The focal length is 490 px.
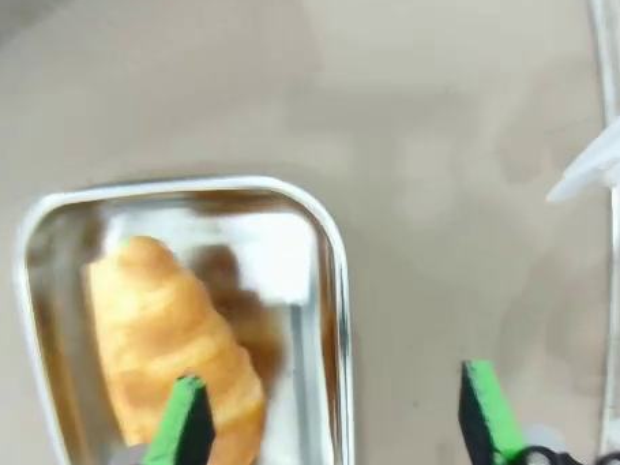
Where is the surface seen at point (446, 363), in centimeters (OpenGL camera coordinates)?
(5.8, -5.6, -20.1)

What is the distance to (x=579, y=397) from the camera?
19.1 cm

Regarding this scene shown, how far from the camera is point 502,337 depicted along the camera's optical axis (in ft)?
0.64

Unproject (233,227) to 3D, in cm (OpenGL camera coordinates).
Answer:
(-3.3, 0.3, -21.4)

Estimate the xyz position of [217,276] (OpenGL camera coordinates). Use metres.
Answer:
(-0.041, -0.019, -0.216)

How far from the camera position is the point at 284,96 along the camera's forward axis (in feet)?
0.68

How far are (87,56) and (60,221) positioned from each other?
3.26 inches

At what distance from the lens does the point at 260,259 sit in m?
0.21

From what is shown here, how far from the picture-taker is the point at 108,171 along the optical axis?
22.1cm

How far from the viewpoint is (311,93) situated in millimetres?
204

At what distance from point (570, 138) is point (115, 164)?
203 millimetres

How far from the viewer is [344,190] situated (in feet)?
0.67

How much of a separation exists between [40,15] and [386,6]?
0.609 ft

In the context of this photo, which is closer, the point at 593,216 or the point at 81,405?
the point at 593,216

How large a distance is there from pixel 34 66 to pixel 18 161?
0.170ft

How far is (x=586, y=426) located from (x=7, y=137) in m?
0.33

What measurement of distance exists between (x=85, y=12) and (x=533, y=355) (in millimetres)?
273

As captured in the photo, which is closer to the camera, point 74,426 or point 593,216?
point 593,216

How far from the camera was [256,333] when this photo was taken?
0.21 meters

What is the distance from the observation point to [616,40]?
0.587ft
